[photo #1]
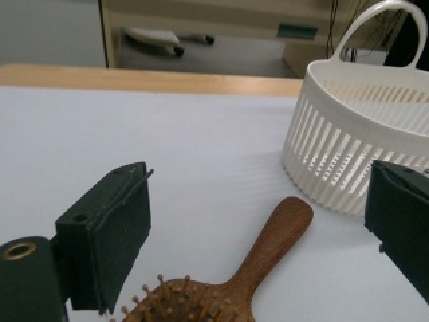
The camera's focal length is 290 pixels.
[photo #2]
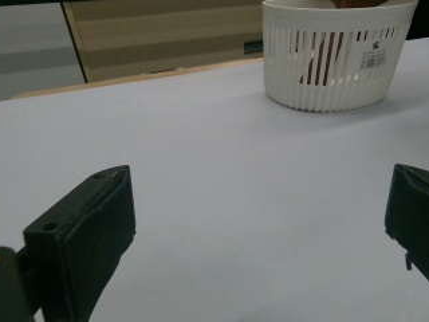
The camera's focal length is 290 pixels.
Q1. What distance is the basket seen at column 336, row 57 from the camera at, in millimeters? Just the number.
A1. 268

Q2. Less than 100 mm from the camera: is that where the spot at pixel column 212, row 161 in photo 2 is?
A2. no

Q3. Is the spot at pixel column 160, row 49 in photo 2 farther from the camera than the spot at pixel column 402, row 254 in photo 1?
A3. yes

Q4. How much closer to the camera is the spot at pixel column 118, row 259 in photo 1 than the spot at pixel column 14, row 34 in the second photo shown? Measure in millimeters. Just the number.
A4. 1075

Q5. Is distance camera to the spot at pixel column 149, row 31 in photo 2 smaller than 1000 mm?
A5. no

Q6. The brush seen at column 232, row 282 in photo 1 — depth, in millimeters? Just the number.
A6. 184

